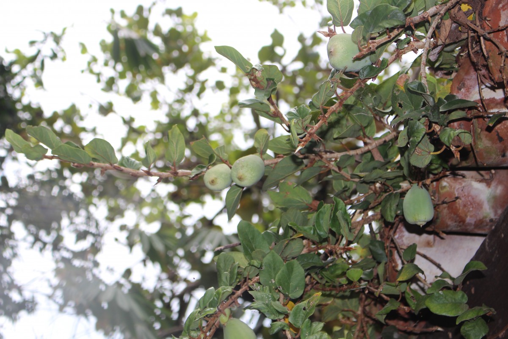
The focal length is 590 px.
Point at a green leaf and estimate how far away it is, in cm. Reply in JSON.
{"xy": [379, 18], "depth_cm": 69.6}
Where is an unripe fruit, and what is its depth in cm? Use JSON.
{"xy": [345, 54], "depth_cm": 72.2}
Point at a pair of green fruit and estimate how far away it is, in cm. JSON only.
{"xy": [236, 173], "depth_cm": 81.6}
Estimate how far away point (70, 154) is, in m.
0.821
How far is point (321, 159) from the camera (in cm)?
88.7
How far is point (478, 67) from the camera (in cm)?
79.2
